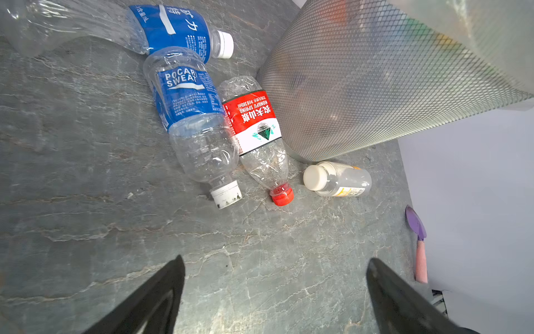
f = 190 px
> If this photo were mirrored left-to-right, would the white-capped bottle @ (332, 179) then appear to the left of the red label @ (249, 108)?
yes
> If the image were flipped left-to-right, on which side of the red label @ (249, 108) would the white-capped bottle @ (332, 179) be, left or right?
left
> In top-left-origin pixel coordinates, would checking whether the y of the blue label @ (190, 92) exceeds the y of the ridged white cap @ (227, 41) return true?
yes
